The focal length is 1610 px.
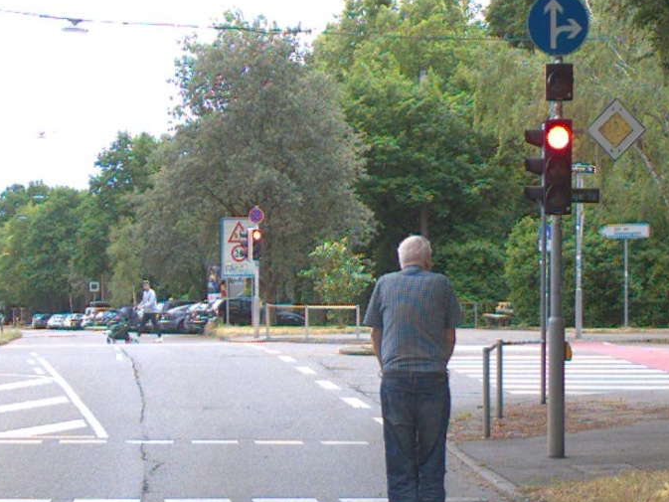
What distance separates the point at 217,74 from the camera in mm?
56169

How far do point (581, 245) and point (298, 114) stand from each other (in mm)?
15314

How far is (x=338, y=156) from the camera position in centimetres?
5509

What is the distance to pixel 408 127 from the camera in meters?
65.5

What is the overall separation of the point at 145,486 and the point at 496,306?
165 feet

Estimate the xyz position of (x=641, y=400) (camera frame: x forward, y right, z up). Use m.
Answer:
(23.06, 4.44, -2.05)

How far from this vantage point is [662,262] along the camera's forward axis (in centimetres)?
4683

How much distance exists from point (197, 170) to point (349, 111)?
1273 centimetres

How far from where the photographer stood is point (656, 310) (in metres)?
46.9

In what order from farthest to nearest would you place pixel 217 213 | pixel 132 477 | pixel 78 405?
pixel 217 213
pixel 78 405
pixel 132 477

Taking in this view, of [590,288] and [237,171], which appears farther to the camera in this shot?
[237,171]

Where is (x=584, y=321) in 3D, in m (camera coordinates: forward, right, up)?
(48.29, 7.54, -2.03)

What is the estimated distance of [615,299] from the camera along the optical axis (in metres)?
47.7

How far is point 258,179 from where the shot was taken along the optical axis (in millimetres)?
53437

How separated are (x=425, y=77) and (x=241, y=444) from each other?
49962 mm

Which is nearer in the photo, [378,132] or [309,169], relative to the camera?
[309,169]

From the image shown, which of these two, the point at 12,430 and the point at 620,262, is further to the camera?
the point at 620,262

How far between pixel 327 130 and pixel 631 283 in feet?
44.2

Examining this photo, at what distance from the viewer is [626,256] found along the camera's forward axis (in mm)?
47063

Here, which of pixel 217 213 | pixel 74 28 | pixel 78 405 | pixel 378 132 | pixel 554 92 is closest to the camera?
pixel 78 405

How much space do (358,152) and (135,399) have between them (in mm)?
36697

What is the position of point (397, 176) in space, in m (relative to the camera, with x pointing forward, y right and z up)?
(65.43, 2.55, 2.89)

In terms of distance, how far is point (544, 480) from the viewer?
41.8 ft
